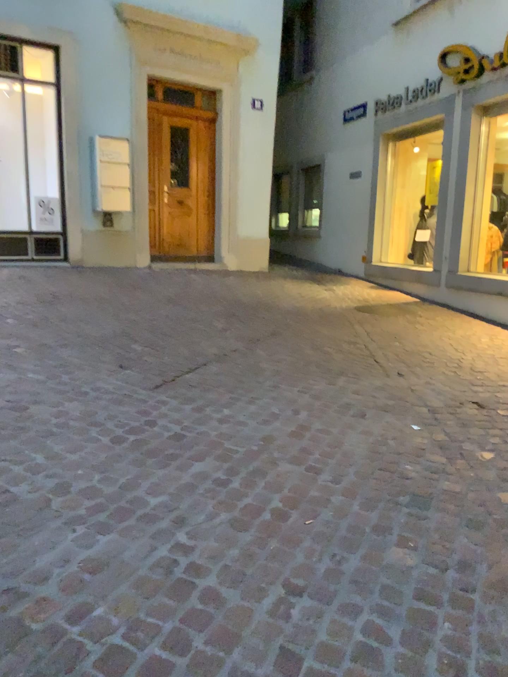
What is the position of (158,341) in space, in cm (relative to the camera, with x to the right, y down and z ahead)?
(-74, 8, 441)

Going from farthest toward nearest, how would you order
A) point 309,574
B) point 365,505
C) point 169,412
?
point 169,412 > point 365,505 > point 309,574

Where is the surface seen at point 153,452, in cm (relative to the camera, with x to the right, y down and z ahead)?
(-47, 57, 265)

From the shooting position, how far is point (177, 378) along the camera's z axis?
3664 mm

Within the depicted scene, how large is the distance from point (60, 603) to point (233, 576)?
541 millimetres

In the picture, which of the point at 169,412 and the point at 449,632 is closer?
the point at 449,632

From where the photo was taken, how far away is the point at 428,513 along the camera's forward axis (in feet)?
7.65

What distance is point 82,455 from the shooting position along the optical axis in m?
2.55

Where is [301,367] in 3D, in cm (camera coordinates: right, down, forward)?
(36, 27, 414)

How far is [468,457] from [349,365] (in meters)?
1.52

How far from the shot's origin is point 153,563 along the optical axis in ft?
6.15

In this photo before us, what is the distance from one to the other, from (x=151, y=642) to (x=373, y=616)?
68 cm

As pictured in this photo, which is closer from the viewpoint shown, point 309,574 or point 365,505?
point 309,574

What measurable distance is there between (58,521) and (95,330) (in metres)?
2.60

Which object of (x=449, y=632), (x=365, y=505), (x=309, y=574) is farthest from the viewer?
(x=365, y=505)

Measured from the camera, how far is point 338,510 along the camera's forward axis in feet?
7.57

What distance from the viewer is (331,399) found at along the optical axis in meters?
3.56

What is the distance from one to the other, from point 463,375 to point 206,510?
106 inches

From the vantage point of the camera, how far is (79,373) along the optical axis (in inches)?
140

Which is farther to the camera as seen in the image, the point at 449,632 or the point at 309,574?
the point at 309,574

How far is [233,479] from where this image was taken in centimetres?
249

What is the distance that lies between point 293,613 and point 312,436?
1.33 metres

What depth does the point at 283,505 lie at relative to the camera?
231 cm
